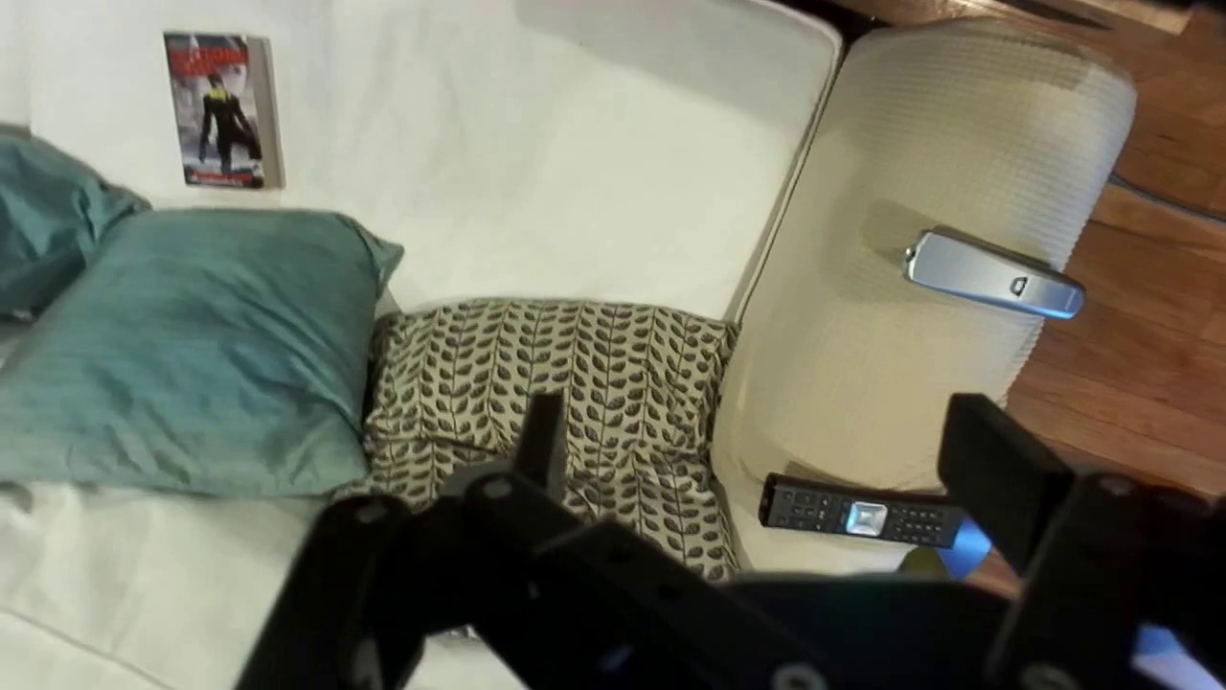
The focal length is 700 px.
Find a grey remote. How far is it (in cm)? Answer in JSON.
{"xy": [993, 276], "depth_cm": 58.4}
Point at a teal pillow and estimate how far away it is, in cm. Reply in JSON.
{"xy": [210, 355], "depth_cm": 72.7}
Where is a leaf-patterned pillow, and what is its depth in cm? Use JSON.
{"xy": [576, 374], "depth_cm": 76.4}
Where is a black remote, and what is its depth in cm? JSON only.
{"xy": [862, 513], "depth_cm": 65.1}
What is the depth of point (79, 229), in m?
0.842
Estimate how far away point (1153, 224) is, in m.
1.149
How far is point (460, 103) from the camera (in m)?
0.797
